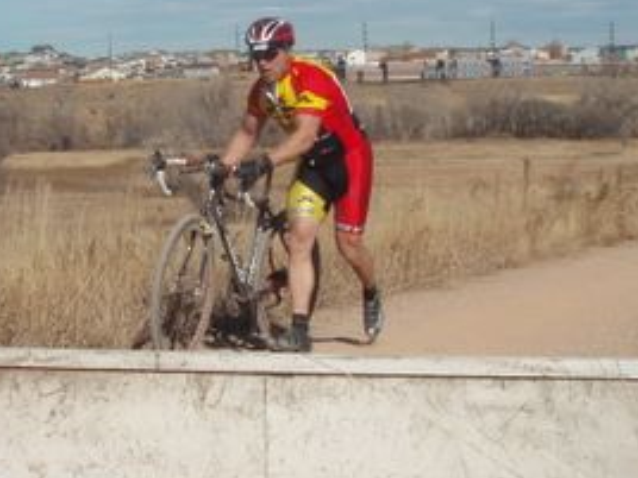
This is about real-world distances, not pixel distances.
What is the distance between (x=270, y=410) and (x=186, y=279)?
2.06 meters

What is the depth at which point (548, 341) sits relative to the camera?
353 inches

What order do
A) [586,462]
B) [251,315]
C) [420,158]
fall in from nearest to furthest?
[586,462] < [251,315] < [420,158]

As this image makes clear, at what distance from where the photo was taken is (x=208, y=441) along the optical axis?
5.70 meters

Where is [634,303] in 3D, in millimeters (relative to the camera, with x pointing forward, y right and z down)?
(10683, 2589, 520)

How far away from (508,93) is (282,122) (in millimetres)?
45917

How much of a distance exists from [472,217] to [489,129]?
34870 mm

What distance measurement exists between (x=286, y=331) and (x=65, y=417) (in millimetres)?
2659

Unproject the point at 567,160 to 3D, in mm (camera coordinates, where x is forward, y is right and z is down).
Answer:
(36520, 7059, -2256)

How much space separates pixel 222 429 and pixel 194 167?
2.36 metres

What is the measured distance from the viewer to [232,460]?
18.6 ft

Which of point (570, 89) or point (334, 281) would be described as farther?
point (570, 89)

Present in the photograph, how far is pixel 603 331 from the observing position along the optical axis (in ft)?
31.1

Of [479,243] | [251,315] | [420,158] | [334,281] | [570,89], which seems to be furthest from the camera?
[570,89]

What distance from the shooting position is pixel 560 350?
863 centimetres

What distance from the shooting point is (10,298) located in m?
8.22

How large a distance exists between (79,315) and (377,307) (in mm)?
1988

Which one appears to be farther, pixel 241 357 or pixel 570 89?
pixel 570 89

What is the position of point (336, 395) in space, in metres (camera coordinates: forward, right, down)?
(5.63, 0.07, 0.69)

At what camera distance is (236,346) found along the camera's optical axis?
8042 mm

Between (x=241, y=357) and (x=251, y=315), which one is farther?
(x=251, y=315)

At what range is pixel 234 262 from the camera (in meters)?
7.79

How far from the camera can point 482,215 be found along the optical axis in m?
13.9
